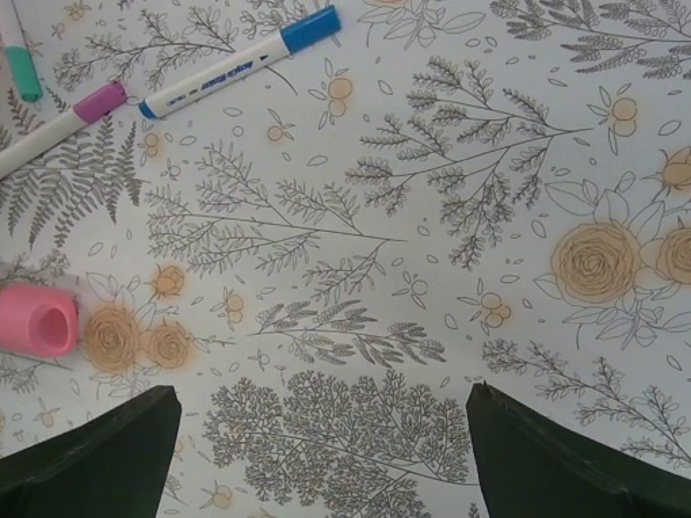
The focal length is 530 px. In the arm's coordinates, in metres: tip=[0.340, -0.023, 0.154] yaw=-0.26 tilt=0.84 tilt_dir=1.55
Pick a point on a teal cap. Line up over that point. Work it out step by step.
Teal cap: pixel (21, 61)
Spot straight below the gripper: (396, 347)
Gap right in the image: about -0.233 m
Gap up in the image: about 0.174 m
Image right, in the arm's axes = (cos(yaw), sin(yaw)) = (cos(-0.26), sin(-0.26)) = (0.966, -0.257)
Image up, in the arm's axes = (-sin(yaw), cos(yaw)) = (0.257, 0.966)
Move = gap right * image right + gap up * image up = -0.233 * (0.966, -0.257) + 0.174 * (0.257, 0.966) = (-0.180, 0.228) m
New position = tip + move = (0.340, -0.023) + (-0.180, 0.228) = (0.160, 0.205) m
Length of the move = sqrt((-0.180)^2 + 0.228^2) = 0.290 m
Lined up before the move (within 0.02 m)? 0.290 >= 0.02, so no
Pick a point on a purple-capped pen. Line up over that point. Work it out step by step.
Purple-capped pen: pixel (102, 102)
Spot straight below the gripper: (396, 347)
Gap right in the image: about -0.174 m
Gap up in the image: about 0.143 m
Image right, in the arm's axes = (cos(yaw), sin(yaw)) = (cos(-0.26), sin(-0.26)) = (0.966, -0.257)
Image up, in the arm's axes = (-sin(yaw), cos(yaw)) = (0.257, 0.966)
Move = gap right * image right + gap up * image up = -0.174 * (0.966, -0.257) + 0.143 * (0.257, 0.966) = (-0.131, 0.183) m
New position = tip + move = (0.340, -0.023) + (-0.131, 0.183) = (0.209, 0.160) m
Length of the move = sqrt((-0.131)^2 + 0.183^2) = 0.225 m
Lined up before the move (within 0.02 m)? 0.225 >= 0.02, so no
